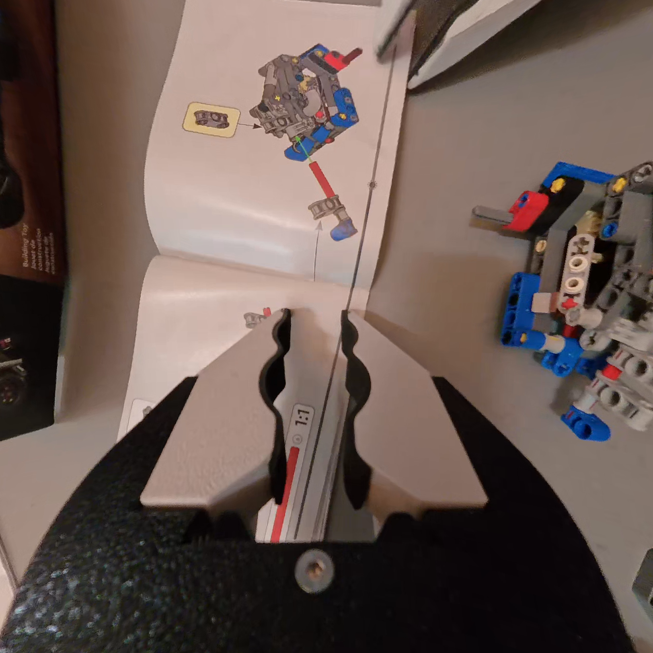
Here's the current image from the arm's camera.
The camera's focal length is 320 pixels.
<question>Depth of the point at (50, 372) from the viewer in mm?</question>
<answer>150</answer>
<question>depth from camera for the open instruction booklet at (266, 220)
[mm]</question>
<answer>146</answer>
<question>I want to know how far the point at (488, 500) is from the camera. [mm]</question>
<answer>63</answer>
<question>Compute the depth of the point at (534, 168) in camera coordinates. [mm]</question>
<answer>157</answer>
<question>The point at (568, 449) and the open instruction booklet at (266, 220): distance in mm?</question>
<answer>171</answer>
